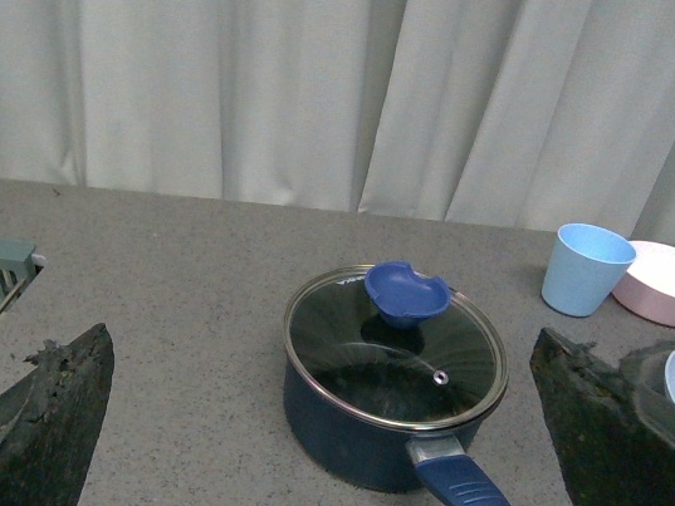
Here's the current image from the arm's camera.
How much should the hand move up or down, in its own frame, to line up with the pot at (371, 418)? The gripper's vertical error to the pot at (371, 418), expressed in its own frame, is 7.4 in down.
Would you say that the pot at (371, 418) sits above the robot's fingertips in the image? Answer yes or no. No.
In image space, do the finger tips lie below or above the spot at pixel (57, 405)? In the picture, the finger tips are above the spot at pixel (57, 405).
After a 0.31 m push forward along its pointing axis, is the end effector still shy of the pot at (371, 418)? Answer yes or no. no
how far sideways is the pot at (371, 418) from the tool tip The sideways correction needed to align the end effector with the pot at (371, 418) is 2.1 in right.
